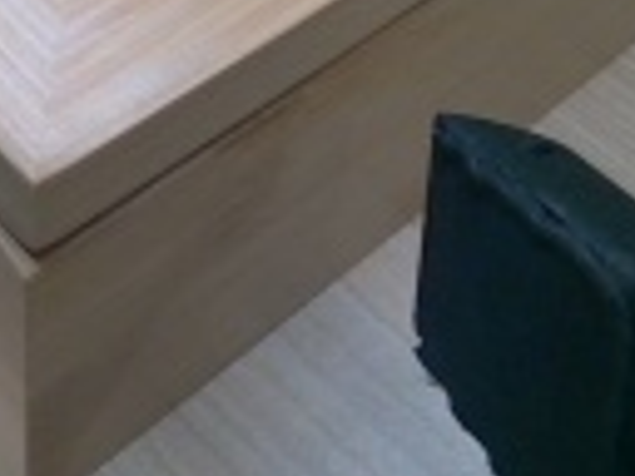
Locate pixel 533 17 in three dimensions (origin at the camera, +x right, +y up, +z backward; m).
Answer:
(0.029, 0.031, -0.159)

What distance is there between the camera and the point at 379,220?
18.2cm

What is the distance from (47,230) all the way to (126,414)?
0.073 meters

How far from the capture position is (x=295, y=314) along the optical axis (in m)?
0.184

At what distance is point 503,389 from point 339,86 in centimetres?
3.2

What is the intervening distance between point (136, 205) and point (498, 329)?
0.030 m

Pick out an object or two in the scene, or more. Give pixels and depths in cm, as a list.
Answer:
- box [141,22]: 9.2 cm

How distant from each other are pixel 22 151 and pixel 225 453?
8.9 cm

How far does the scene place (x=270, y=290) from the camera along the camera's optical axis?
16.2 cm

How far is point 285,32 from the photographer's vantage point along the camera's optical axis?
95mm

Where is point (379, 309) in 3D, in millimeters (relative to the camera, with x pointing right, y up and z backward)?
(9, -12, -189)

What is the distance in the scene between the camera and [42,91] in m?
0.092

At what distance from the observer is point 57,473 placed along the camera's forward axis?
14.9 cm

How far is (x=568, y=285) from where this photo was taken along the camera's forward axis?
0.081 metres

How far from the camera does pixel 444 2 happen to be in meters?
0.113
